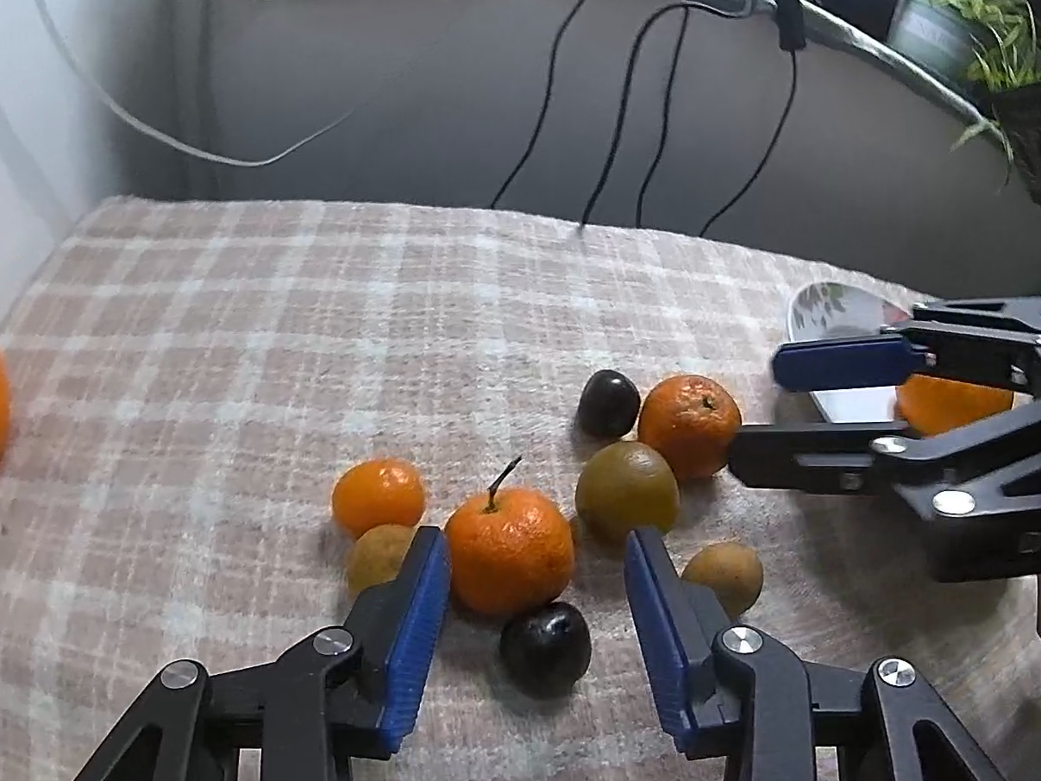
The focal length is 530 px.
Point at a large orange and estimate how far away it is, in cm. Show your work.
Position in the image: (512, 561)
Opposite edges: (465, 502), (547, 602)
Size in the image = √((547 − 465)² + (602 − 502)²) = 129 px
Physical size ≈ 3.5 cm
Depth = focal length × physical size / size in the image = 530 × 3.5 / 129 = 14.4 cm
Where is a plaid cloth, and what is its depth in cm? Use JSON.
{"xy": [201, 362], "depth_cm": 18.3}
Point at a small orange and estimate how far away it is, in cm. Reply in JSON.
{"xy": [383, 491], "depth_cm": 14.8}
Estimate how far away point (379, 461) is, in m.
0.155
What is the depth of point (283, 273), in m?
0.226
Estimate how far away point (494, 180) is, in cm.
42.6
